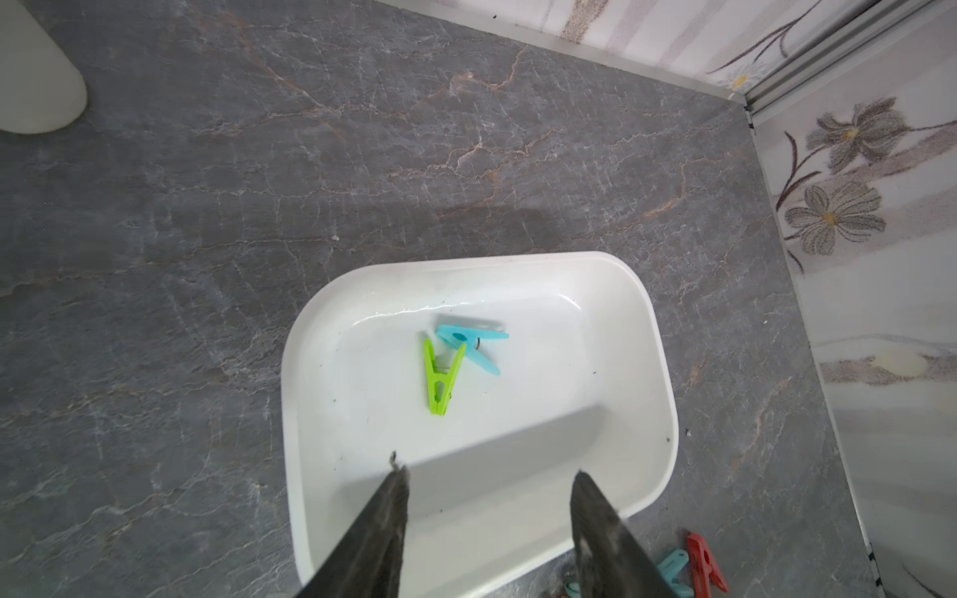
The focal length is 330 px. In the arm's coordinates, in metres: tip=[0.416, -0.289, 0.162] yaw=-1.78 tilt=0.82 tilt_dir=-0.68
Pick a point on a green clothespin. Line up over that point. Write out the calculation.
Green clothespin: pixel (440, 377)
Where the gripper would land: (391, 427)
Gap right in the image ≈ 0.028 m
Gap up in the image ≈ 0.030 m
Image right, in the arm's axes = (cos(yaw), sin(yaw)) = (cos(-1.78), sin(-1.78)) = (-0.208, -0.978)
Image up, in the arm's axes = (-sin(yaw), cos(yaw)) = (0.978, -0.208)
Move = gap right × image right + gap up × image up = 0.028 × (-0.208, -0.978) + 0.030 × (0.978, -0.208) = (0.024, -0.034) m
Target = tip + move = (0.416, -0.289) + (0.024, -0.034) = (0.440, -0.323) m
Distance to move = √(0.024² + (-0.034)²) = 0.042 m
Lined up before moving (within 0.02 m)? 0.042 ≥ 0.02, so no
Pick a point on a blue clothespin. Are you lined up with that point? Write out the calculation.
Blue clothespin: pixel (468, 342)
Where the gripper would land: (391, 427)
Gap right in the image ≈ 0.048 m
Gap up in the image ≈ 0.053 m
Image right, in the arm's axes = (cos(yaw), sin(yaw)) = (cos(-1.78), sin(-1.78)) = (-0.208, -0.978)
Image up, in the arm's axes = (-sin(yaw), cos(yaw)) = (0.978, -0.208)
Move = gap right × image right + gap up × image up = 0.048 × (-0.208, -0.978) + 0.053 × (0.978, -0.208) = (0.042, -0.058) m
Target = tip + move = (0.416, -0.289) + (0.042, -0.058) = (0.458, -0.347) m
Distance to move = √(0.042² + (-0.058)²) = 0.072 m
Lined up (within 0.02 m)? 0.072 ≥ 0.02, so no
